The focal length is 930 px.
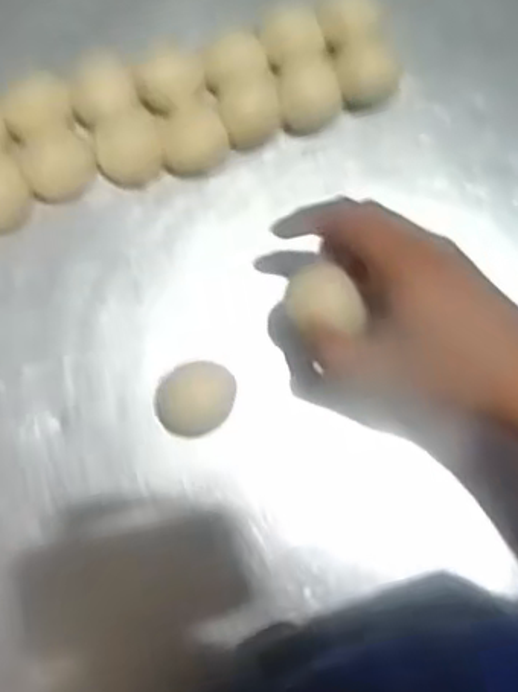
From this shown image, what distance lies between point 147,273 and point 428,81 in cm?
21.2

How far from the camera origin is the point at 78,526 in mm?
536

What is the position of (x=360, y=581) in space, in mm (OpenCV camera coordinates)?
(55, 127, 526)

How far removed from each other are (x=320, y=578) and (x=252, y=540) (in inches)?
1.68

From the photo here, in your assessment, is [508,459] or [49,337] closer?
[508,459]

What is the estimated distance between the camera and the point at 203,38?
1.773ft

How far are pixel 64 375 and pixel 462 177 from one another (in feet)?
0.860

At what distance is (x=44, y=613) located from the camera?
1.728 feet

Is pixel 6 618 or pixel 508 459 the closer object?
pixel 508 459

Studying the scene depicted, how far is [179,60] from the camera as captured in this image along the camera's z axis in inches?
21.23

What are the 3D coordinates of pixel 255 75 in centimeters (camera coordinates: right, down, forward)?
(-0.2, -16.0, 54.0)

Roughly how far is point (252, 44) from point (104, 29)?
0.299 feet

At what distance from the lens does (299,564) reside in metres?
0.532

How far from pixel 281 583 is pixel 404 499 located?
0.082m

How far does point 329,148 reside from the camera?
1.799ft

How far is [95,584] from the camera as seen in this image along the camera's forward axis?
1.746 ft

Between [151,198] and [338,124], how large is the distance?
0.397 feet

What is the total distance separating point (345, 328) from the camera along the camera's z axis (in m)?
0.467

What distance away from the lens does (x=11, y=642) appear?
0.523 metres

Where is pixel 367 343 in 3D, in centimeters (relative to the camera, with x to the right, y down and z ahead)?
(5.2, -0.2, 45.0)
